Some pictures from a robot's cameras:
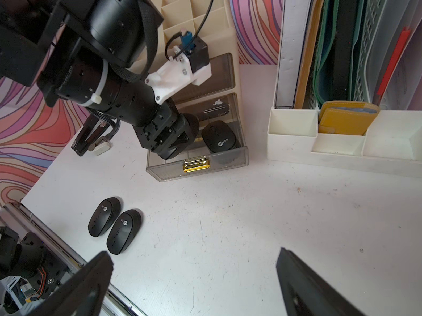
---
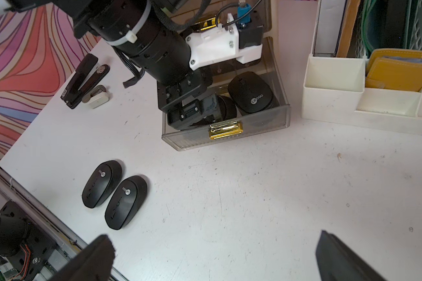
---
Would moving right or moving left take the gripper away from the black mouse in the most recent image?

right

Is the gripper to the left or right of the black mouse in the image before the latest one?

right

